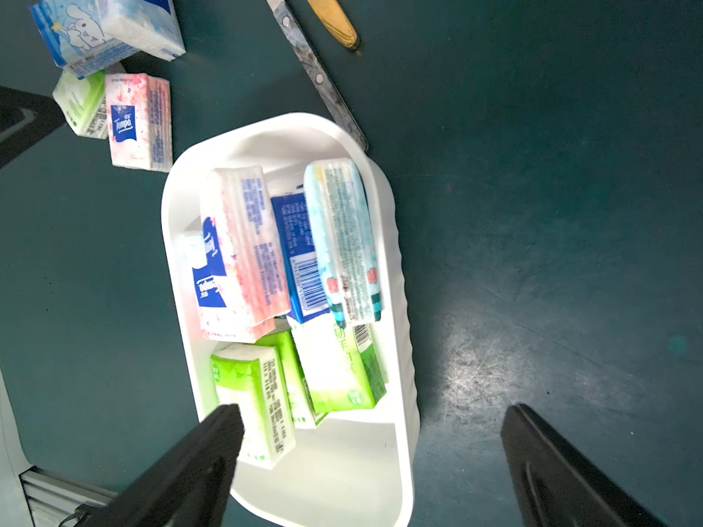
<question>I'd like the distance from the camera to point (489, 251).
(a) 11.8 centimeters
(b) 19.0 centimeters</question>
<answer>b</answer>
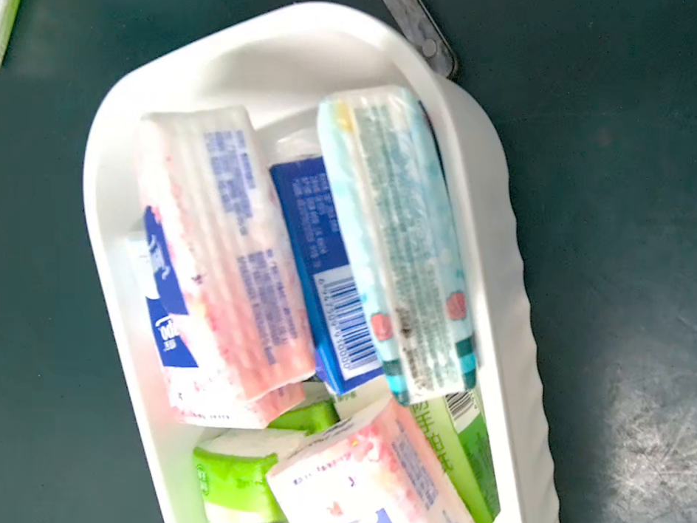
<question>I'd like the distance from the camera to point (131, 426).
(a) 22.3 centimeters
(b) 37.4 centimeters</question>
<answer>b</answer>
